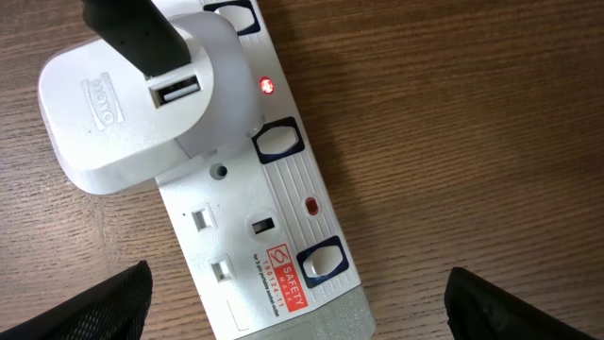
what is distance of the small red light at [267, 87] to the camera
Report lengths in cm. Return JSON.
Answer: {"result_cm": 12.3}
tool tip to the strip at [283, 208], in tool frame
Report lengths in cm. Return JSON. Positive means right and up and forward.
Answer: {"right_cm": -0.6, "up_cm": 0.5, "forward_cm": 3.5}
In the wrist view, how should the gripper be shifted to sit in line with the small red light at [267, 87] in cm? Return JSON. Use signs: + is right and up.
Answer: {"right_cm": -1.3, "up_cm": 5.0}
